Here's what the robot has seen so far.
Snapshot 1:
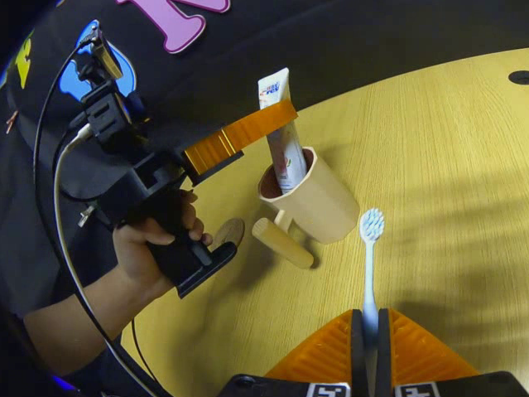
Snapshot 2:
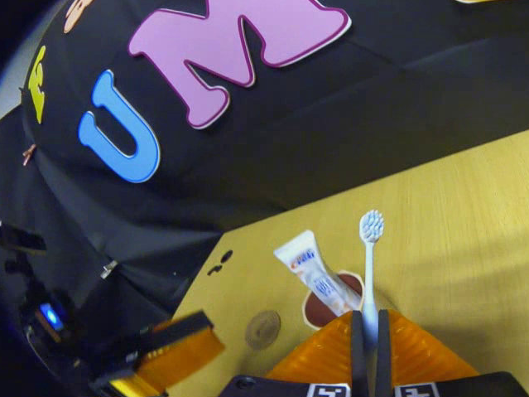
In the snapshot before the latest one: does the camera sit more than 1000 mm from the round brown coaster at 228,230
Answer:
nope
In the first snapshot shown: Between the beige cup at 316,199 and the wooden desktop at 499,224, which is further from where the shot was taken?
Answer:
beige cup
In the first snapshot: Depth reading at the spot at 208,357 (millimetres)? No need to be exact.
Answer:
329
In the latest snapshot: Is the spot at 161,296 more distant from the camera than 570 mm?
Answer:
yep
